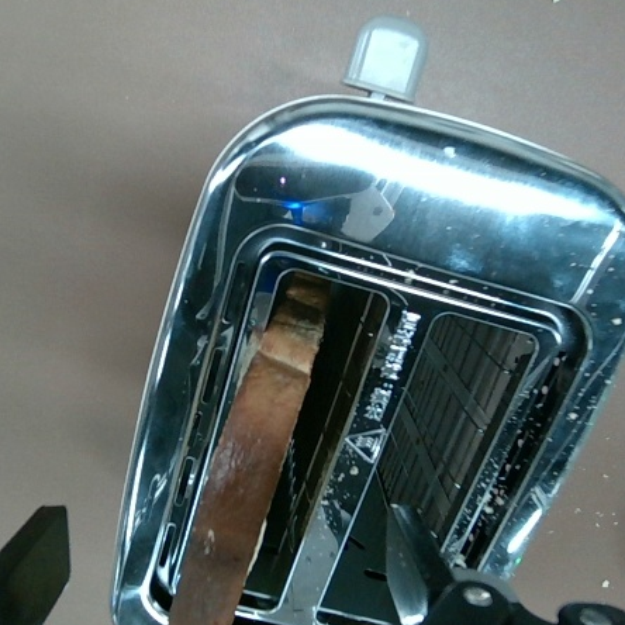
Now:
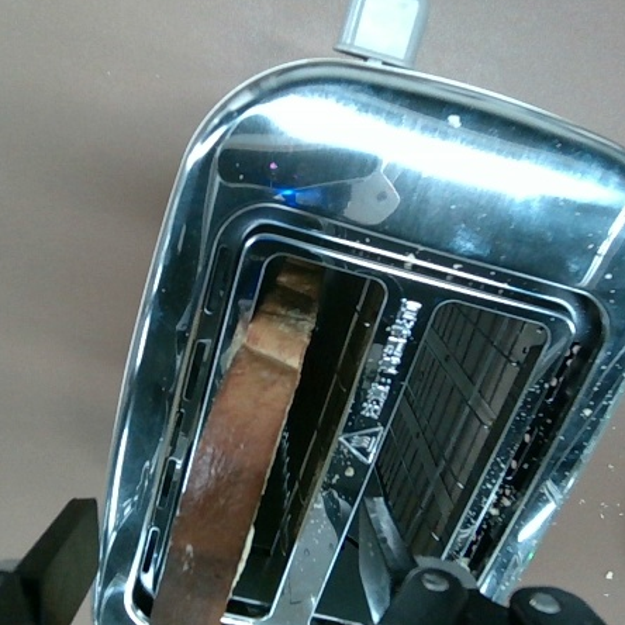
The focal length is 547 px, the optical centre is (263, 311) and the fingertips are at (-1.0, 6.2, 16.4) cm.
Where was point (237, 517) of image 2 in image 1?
[254, 505]
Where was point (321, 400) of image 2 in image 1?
[327, 406]
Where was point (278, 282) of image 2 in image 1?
[287, 295]
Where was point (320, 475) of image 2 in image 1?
[326, 475]
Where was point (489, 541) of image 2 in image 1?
[484, 538]
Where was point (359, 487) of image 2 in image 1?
[363, 486]
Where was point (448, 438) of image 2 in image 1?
[446, 442]
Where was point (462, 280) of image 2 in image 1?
[457, 294]
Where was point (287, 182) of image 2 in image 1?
[294, 197]
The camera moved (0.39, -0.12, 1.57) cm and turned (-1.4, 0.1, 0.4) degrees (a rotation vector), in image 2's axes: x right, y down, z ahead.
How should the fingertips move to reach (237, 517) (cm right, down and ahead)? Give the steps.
Same point in image 1: (254, 505)
Lens distortion: small
With the camera's turn undone = (254, 505) rotated by (1.4, -0.1, -0.4) degrees = (254, 490)
Shift in y = 490 - 517 = -27 px
Pixels from centre = 490 - 311 = 179 px
Depth = (focal length × move down - pixels from centre × move ahead) / shift = (547 × (-0.12) - 179 × 1.57) / (-27) = (-65.64 - 281.03) / (-27) = -346.67 / (-27) = 12.8 cm
Right of the camera = (x - centre x) × depth / focal length = (237 - 263) × 12.8 / 547 = -0.6 cm
Down from the camera = (y - centre y) × depth / focal length = (517 - 311) × 12.8 / 547 = 4.8 cm
Offset = (right, down, depth) - fingertips = (-0.6, 4.8, 12.8) - (-1.0, 6.2, 16.4) = (0.4, -1.4, -3.6) cm
Would closing now pinch that exact spot? maybe
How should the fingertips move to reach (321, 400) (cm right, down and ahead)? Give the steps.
Same point in image 1: (327, 406)
Lens distortion: small
With the camera's turn undone = (327, 406) rotated by (1.4, -0.1, -0.4) degrees = (326, 392)
Shift in y = 392 - 400 = -8 px, too small to triangulate
Estimated depth ≈ 18.0 cm
Right of the camera = (x - centre x) × depth / focal length = (321 - 263) × 18.0 / 547 = 1.9 cm
Down from the camera = (y - centre y) × depth / focal length = (400 - 311) × 18.0 / 547 = 2.9 cm
Offset = (right, down, depth) - fingertips = (1.9, 2.9, 18.0) - (-1.0, 6.2, 16.4) = (2.9, -3.3, 1.6) cm
Would closing now pinch that exact spot? no
